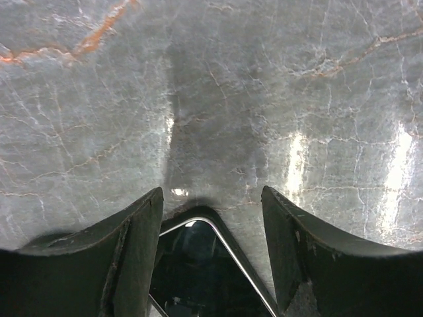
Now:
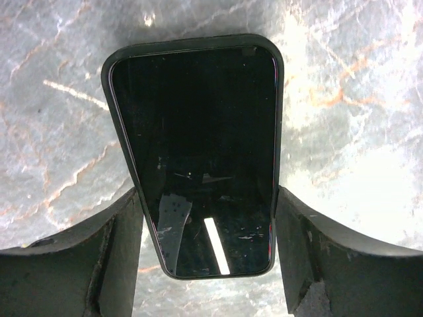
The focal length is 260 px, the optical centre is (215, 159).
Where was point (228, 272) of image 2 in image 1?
out of view
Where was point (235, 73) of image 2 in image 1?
out of view
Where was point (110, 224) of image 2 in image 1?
on the gripper
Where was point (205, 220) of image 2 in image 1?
out of view
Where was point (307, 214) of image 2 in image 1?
on the gripper
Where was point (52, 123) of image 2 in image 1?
out of view
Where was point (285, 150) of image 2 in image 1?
out of view
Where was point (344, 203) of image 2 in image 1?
out of view
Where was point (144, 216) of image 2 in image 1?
on the gripper
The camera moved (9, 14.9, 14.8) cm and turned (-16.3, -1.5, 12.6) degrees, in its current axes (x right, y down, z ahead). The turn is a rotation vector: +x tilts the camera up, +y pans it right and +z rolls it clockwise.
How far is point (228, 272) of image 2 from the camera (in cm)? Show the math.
Same point in image 1: out of view, so can't triangulate
Depth: about 17.0 cm
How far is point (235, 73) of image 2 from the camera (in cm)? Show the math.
Same point in image 1: out of view, so can't triangulate
Depth: about 10.6 cm
